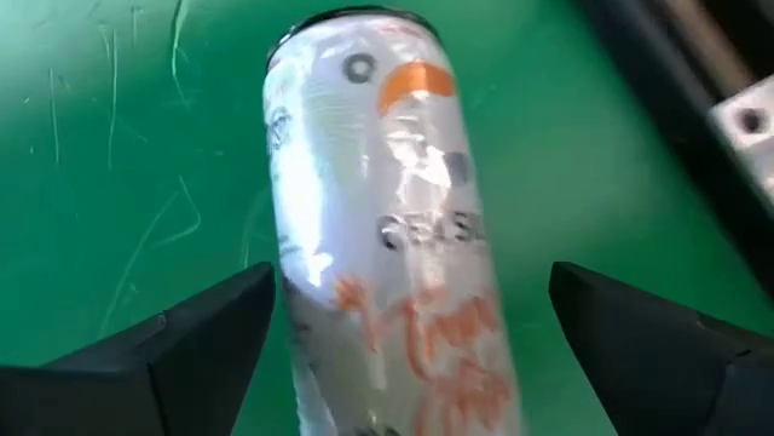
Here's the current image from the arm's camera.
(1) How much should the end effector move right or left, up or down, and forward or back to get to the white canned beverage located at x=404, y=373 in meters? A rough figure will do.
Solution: Left by 0.01 m, down by 0.00 m and back by 0.03 m.
